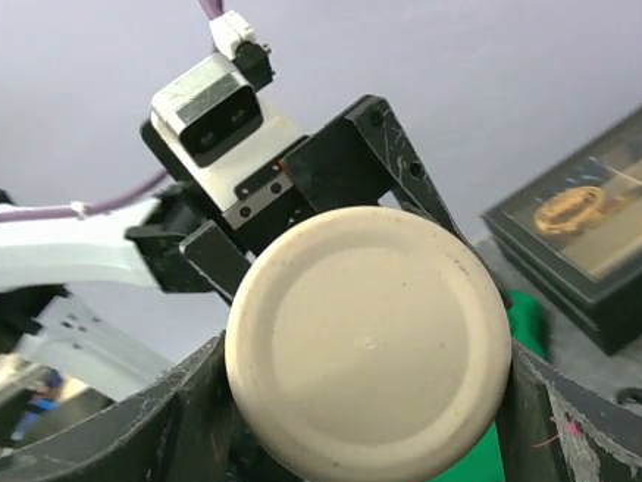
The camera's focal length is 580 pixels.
Range to the surface at (x=531, y=166)? Answer: about 0.857 meters
Find out if the surface at (x=207, y=473) is farther than 0.2 meters from the camera
True or false? Answer: false
Compute the norm of the vector from the surface at (x=207, y=473) to the surface at (x=116, y=157). Answer: about 0.754 meters
Along the viewing direction, how far away is the surface at (x=641, y=340)? Answer: about 0.551 meters
If I'm looking through this camera, how far away is the surface at (x=316, y=296)? Answer: about 0.122 meters
Quick one: depth of the surface at (x=517, y=157)? Answer: about 0.850 meters
the depth at the surface at (x=116, y=157)? Answer: about 0.806 meters
Depth estimate for the surface at (x=263, y=457), please. Answer: about 0.638 meters
